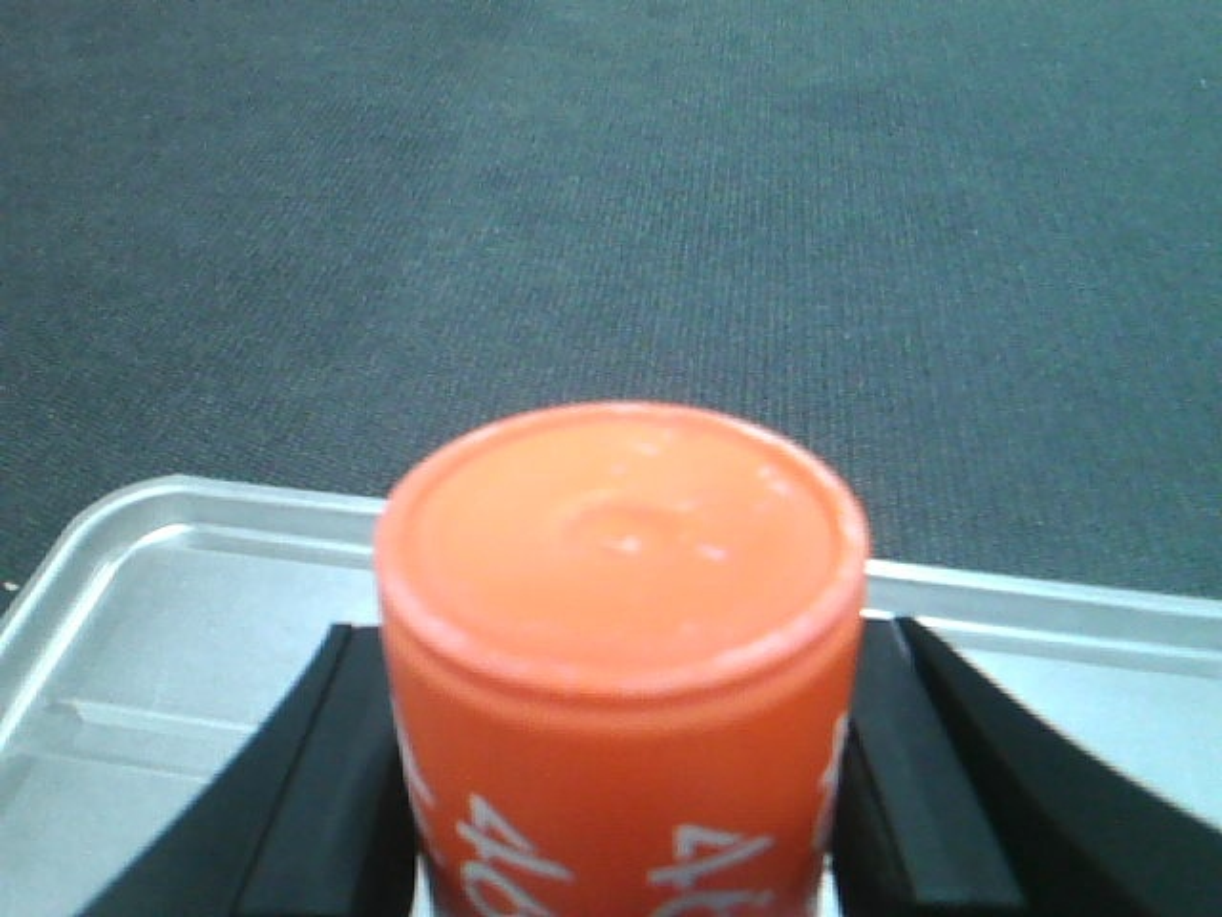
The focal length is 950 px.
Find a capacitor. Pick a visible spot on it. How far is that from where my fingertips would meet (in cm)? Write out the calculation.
Where the fingertips would meet: at (613, 661), depth ≈ 12.0 cm
Capacitor: at (621, 575), depth ≈ 7.8 cm
Ahead = object depth - fingertip depth = 7.8 - 12.0 = -4.2 cm
Right of the fingertips ≈ 0.1 cm
Down from the fingertips ≈ -1.8 cm
Distance = sqrt(ahead^2 + right^2 + down^2) = sqrt((-4.2)^2 + 0.1^2 + (-1.8)^2) = 4.6 cm
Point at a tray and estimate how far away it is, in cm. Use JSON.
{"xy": [174, 612], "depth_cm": 17.2}
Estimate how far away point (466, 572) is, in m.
0.08
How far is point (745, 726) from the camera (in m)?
0.08
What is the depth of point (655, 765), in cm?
7.2
